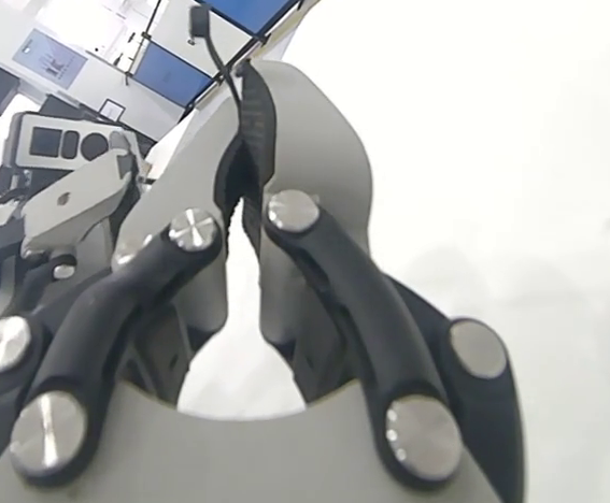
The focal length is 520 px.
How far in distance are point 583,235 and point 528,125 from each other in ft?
0.224

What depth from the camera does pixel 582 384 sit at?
0.587ft

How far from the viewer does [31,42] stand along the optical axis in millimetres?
4813

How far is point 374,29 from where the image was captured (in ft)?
1.475

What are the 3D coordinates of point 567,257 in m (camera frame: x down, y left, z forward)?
(-0.002, -0.097, 0.198)

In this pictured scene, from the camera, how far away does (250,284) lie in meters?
0.446

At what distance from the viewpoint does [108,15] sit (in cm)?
617.3

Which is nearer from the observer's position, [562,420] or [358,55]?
[562,420]

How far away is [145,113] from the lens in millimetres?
5307

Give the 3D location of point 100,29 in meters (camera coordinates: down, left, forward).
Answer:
(-3.174, 2.912, 6.165)

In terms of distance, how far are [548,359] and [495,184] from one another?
0.084m

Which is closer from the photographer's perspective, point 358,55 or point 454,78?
point 454,78

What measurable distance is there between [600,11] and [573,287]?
0.137m

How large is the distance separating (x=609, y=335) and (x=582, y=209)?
1.90 inches

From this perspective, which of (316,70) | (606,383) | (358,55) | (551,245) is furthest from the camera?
(316,70)

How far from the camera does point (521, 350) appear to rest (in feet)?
0.661

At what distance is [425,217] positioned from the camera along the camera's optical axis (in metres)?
0.277
